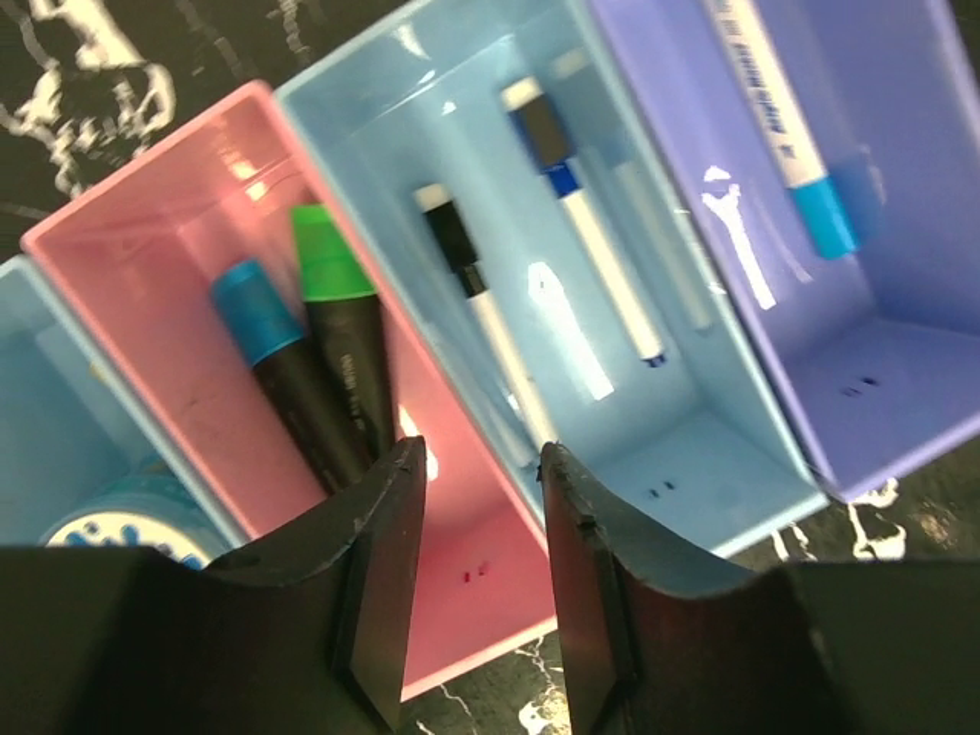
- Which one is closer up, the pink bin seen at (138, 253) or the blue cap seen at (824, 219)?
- the pink bin
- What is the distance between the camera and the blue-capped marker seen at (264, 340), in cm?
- 20.6 centimetres
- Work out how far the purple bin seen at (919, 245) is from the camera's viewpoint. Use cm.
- 19.5 centimetres
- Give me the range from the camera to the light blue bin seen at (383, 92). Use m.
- 0.185 metres
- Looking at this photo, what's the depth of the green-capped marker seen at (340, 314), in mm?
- 208 millimetres
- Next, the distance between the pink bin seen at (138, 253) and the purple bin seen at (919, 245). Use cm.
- 25.1 centimetres
